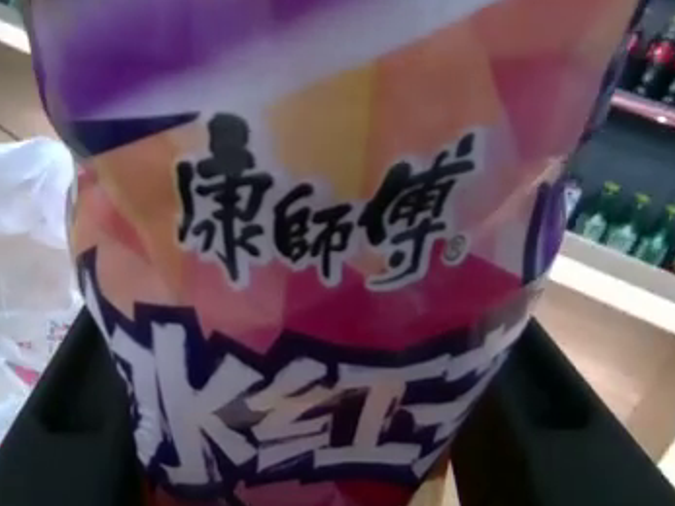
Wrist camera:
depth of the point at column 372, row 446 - 7.3 centimetres.
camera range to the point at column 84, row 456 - 7.3 centimetres.
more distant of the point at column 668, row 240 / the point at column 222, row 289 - The point at column 668, row 240.
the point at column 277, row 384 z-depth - 6.6 centimetres.
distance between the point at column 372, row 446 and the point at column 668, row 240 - 198.9 centimetres.
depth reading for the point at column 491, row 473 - 8.9 centimetres.
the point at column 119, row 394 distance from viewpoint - 8.2 centimetres.
